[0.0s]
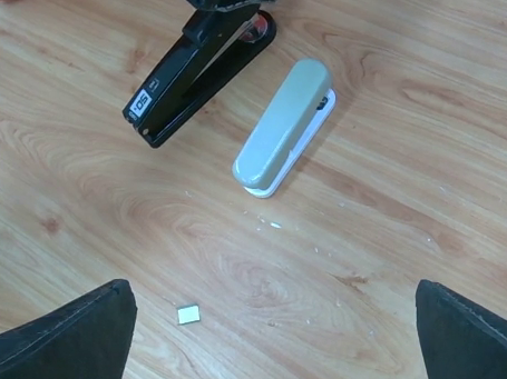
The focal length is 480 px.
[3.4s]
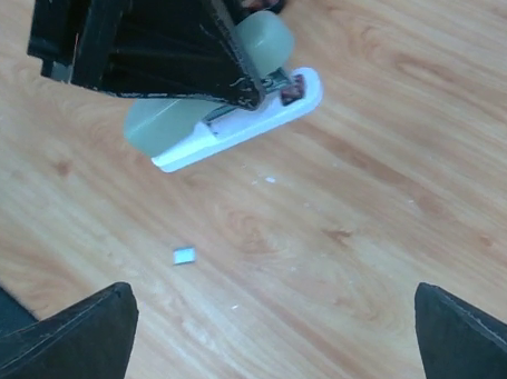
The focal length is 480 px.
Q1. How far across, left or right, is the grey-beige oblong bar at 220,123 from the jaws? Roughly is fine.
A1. 2 cm to the left.

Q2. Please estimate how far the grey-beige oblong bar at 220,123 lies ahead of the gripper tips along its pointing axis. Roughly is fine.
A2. About 12 cm.

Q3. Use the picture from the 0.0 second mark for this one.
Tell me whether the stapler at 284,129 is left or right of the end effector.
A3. Right.

